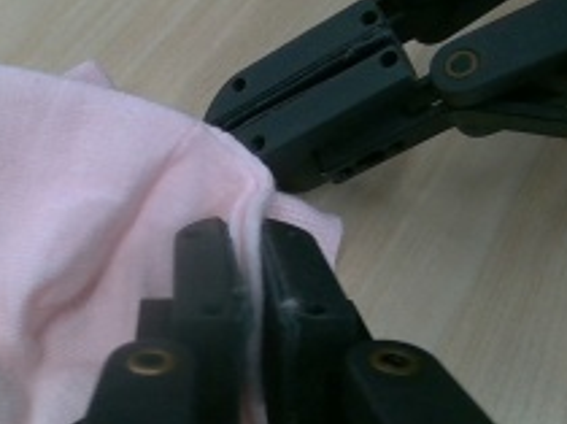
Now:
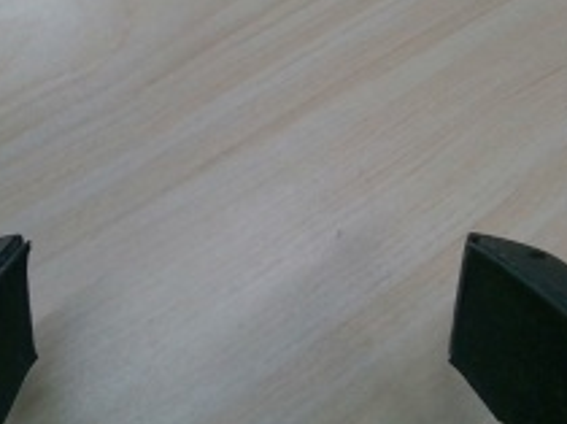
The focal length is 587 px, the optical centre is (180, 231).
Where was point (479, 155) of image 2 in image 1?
out of view
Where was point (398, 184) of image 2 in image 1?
out of view
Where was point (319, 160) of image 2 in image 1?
out of view
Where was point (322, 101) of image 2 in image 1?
out of view
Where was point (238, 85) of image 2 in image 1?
out of view
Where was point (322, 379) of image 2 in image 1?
out of view
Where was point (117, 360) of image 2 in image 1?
out of view
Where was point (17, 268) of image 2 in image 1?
on the gripper
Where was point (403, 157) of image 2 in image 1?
out of view
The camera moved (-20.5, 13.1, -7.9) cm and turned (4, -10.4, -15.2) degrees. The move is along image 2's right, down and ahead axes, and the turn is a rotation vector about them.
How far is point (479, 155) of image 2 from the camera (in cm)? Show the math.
In image 1: out of view, so can't triangulate
Depth by eye ≈ 13.9 cm
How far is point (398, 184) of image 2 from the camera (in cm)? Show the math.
In image 1: out of view, so can't triangulate
Depth by eye ≈ 13.4 cm
